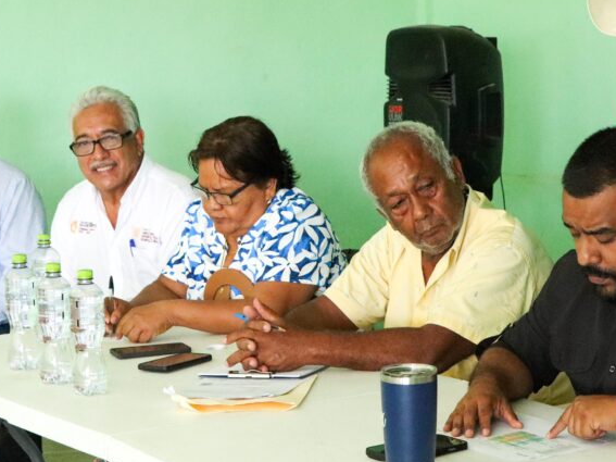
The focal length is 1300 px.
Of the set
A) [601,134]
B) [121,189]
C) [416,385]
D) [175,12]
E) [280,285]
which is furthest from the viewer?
[175,12]

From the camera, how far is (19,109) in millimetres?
5413

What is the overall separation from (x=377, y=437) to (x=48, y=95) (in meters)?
3.51

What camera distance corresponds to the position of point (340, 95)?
6.23 m

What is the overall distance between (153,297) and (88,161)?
0.59 metres

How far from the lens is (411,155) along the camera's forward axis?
10.2 ft

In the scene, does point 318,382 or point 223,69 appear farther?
point 223,69

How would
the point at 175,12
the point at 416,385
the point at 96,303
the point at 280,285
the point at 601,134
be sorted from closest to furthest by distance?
the point at 416,385 < the point at 601,134 < the point at 96,303 < the point at 280,285 < the point at 175,12

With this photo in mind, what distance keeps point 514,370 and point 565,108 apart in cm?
311

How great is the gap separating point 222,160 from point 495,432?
62.2 inches

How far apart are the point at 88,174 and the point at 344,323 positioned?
1260 millimetres

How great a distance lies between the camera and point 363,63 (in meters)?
6.28

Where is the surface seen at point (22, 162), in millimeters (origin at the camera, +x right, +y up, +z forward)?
(-1197, 287, 5435)

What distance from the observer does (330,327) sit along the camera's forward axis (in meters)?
3.39

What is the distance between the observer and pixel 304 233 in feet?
11.9

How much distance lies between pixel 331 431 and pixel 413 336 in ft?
2.04

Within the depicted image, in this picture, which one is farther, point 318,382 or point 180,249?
point 180,249

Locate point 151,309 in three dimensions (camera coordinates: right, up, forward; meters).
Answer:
(-0.42, -0.21, 3.45)

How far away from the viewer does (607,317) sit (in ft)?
8.07

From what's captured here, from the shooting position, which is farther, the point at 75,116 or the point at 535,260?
the point at 75,116

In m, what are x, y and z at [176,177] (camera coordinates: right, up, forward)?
(-0.44, 0.18, 4.33)

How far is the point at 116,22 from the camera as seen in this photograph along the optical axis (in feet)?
18.5

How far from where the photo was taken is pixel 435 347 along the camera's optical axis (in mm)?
2963
